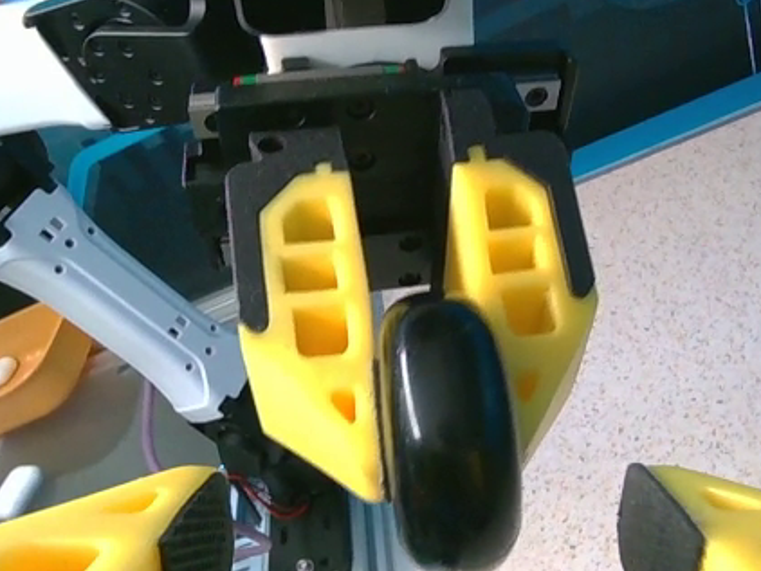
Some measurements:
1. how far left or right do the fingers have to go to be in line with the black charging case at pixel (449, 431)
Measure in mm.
right: 4 mm
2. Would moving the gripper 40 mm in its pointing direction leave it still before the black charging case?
no
